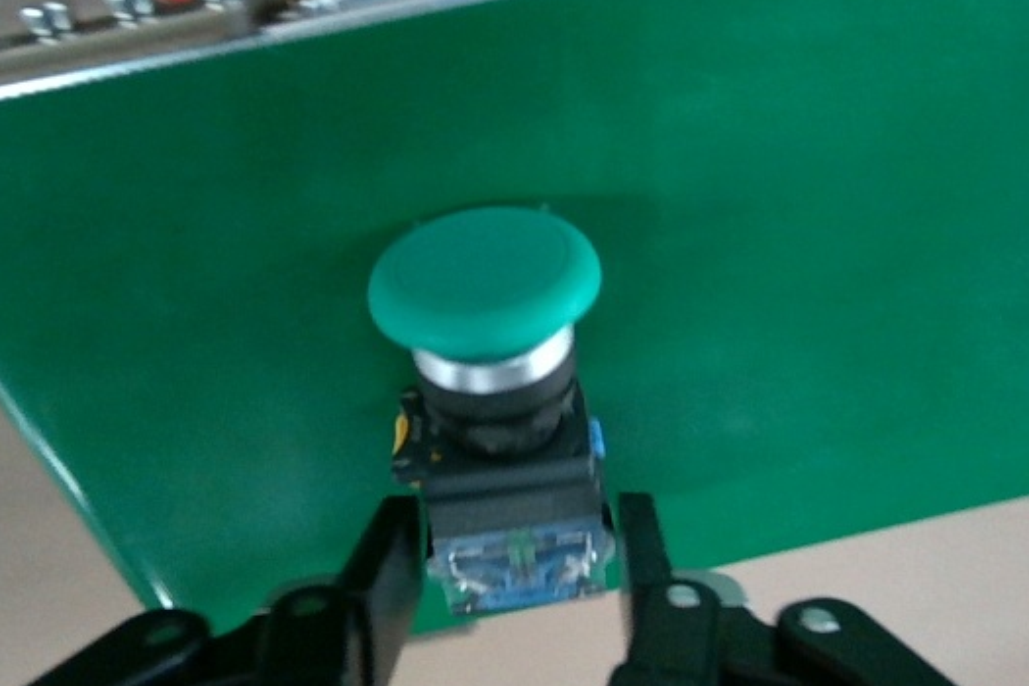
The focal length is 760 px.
Looking at the picture, what's the actual width of the green-capped button? -> around 0.039 metres
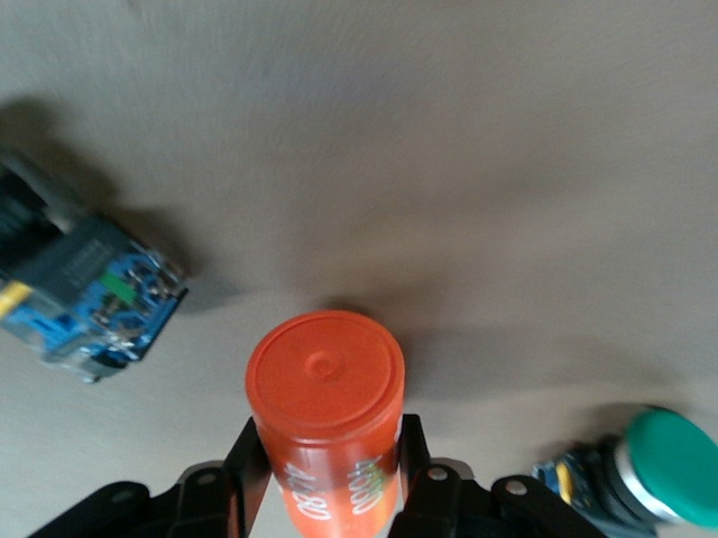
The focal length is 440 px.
Looking at the picture, what's the actual width of the yellow-orange cap? -> around 0.045 metres
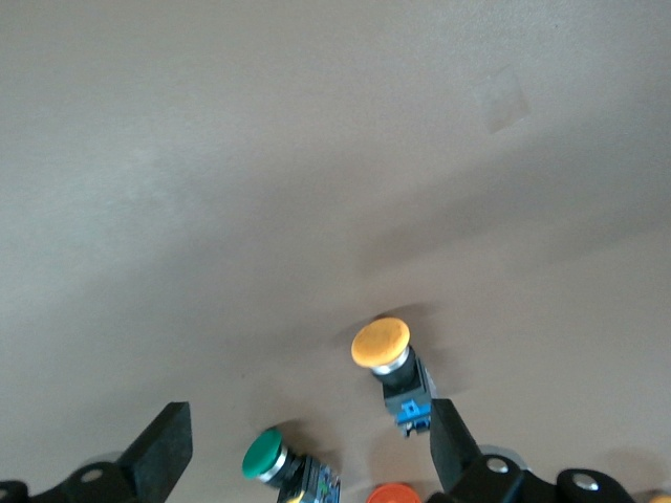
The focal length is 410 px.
Looking at the picture, what's the actual width of the yellow cap located at x=383, y=340? -> around 0.038 metres
